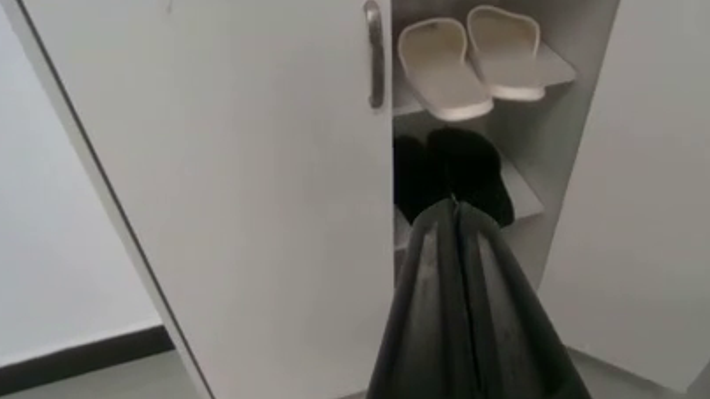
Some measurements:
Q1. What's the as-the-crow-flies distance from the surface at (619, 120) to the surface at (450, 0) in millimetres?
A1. I get 297 millimeters.

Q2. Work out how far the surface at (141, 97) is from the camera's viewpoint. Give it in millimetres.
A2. It's about 443 millimeters away.

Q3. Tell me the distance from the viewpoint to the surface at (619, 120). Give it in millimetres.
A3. Maybe 602 millimeters.

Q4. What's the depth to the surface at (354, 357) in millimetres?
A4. 777 millimeters from the camera.

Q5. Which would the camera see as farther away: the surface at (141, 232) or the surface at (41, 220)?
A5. The surface at (41, 220) is further.

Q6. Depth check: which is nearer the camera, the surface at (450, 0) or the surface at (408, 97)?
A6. The closer one is the surface at (408, 97).

